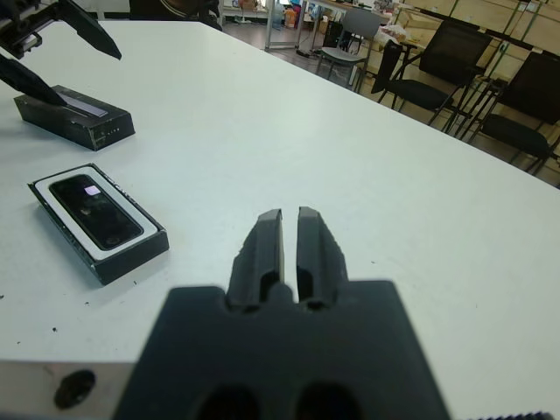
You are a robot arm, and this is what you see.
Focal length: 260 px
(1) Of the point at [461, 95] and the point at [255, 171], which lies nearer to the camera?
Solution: The point at [255, 171]
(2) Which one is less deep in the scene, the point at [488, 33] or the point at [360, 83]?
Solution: The point at [488, 33]
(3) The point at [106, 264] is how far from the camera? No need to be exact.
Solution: About 16 cm
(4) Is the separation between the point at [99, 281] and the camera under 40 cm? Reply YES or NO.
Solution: YES
